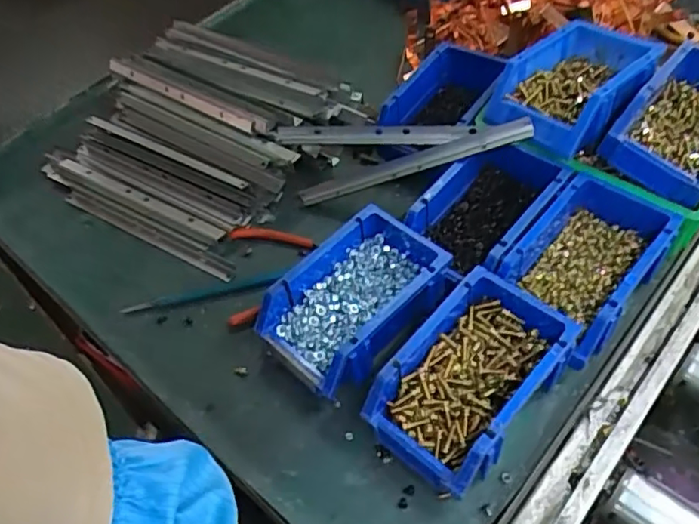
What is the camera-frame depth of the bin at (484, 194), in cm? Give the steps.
Edges: (544, 158), (454, 269)
True size across the line of sight ≈ 13.9 cm
Apparent size = sqrt((544 - 454)^2 + (269 - 158)^2) = 143 px
Focal length ≈ 590 px
Distance from the camera = focal length * true size / apparent size = 590 * 13.9 / 143 = 57.3 cm
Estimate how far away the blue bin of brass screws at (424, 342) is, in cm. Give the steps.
Edges: (524, 292), (405, 464)
True size across the line of sight ≈ 17.2 cm
Apparent size = sqrt((524 - 405)^2 + (464 - 292)^2) = 209 px
Distance from the camera = focal length * true size / apparent size = 590 * 17.2 / 209 = 48.6 cm
